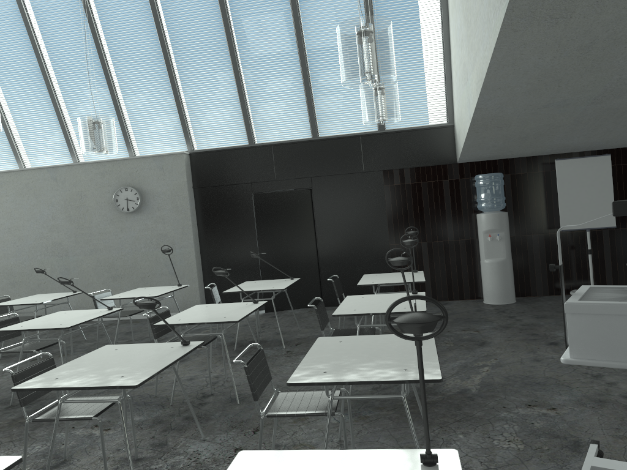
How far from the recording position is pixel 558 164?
283 inches

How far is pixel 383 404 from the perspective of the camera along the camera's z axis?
3.96 metres

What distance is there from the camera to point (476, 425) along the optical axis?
3.47m

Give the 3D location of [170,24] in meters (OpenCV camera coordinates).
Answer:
(-2.05, -3.01, 7.78)

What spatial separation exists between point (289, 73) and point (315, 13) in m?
0.90

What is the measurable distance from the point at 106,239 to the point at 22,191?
1.65m

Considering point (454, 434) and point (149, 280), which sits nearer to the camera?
point (454, 434)

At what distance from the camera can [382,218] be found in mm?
8018

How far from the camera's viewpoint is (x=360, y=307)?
4282mm

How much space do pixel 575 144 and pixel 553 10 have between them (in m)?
3.91

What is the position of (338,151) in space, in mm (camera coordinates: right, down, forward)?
(368, -1242, 8069)

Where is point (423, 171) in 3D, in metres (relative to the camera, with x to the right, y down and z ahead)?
(1.59, -0.93, 7.87)

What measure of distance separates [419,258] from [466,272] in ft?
2.28

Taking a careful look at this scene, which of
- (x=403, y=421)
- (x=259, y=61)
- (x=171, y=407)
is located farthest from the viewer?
(x=259, y=61)

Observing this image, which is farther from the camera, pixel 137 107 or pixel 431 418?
pixel 137 107

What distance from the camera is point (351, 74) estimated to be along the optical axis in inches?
135

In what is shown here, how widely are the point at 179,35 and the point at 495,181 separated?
16.1ft

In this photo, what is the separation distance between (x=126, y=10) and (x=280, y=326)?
5029 mm

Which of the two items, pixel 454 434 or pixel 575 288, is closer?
pixel 454 434

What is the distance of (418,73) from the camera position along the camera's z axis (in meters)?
7.58

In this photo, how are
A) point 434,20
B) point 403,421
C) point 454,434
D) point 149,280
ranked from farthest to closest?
point 149,280 > point 434,20 > point 403,421 > point 454,434

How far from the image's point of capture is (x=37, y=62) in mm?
8271

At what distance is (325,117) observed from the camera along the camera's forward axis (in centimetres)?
803
